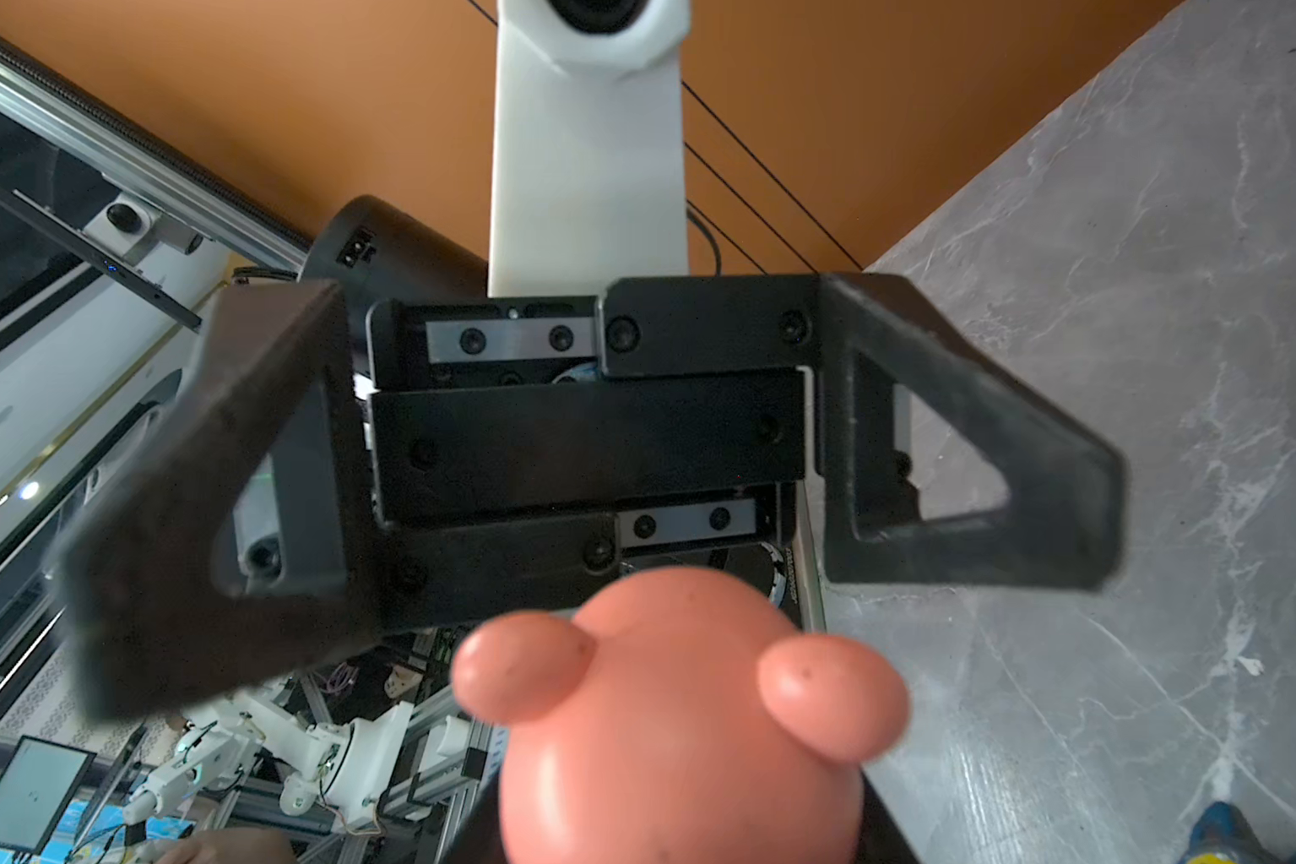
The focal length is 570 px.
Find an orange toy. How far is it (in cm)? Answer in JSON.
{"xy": [699, 725], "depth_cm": 5.4}
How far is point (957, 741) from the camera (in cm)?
29.7
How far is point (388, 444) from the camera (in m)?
0.12
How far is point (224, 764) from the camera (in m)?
0.82
